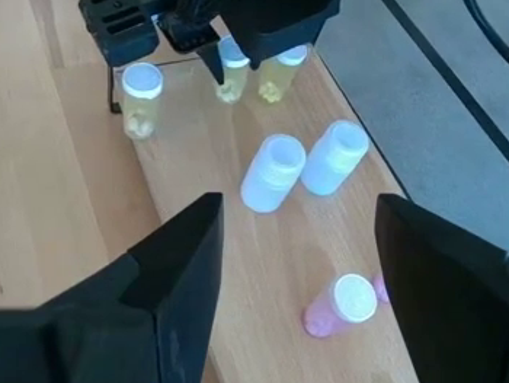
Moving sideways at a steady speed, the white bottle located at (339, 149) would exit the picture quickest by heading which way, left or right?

right

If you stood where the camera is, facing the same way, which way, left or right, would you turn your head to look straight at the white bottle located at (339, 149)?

right

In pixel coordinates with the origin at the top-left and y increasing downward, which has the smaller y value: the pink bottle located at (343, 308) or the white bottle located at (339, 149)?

the white bottle

